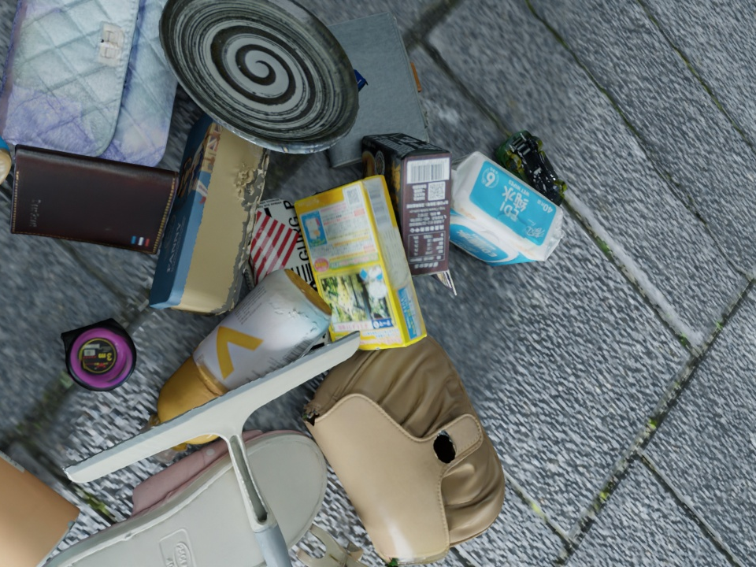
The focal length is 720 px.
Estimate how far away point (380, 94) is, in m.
0.673
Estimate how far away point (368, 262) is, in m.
0.597
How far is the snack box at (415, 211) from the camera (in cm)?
64.2
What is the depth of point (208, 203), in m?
0.576
